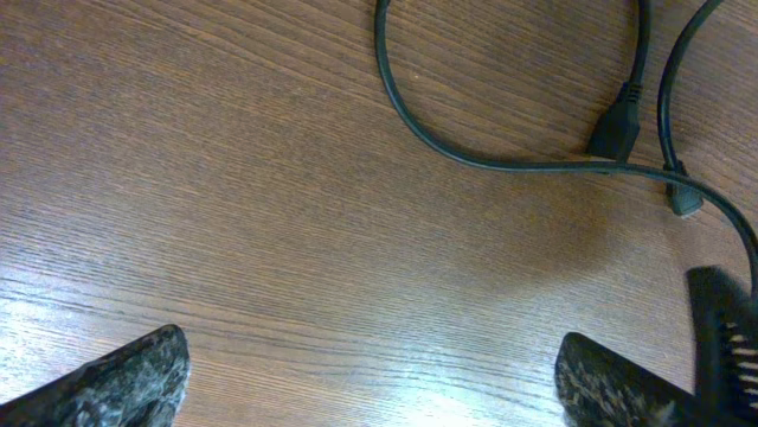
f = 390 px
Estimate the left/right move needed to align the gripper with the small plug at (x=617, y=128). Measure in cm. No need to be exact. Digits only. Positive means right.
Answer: 14
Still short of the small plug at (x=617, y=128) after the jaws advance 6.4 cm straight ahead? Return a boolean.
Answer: true
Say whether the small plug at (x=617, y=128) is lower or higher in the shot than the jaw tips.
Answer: higher
